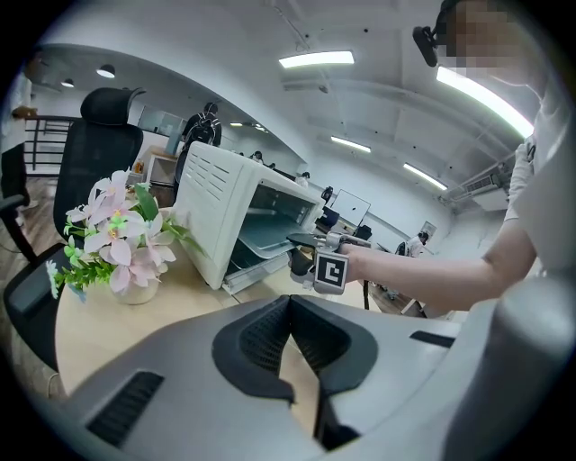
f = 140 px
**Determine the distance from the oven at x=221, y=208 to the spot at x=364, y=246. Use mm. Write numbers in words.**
Two hundred seventy-nine millimetres

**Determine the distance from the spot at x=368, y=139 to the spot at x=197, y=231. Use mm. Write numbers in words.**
Four thousand seven hundred thirty-eight millimetres

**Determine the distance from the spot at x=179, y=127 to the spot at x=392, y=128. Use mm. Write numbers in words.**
Five thousand two hundred fifteen millimetres

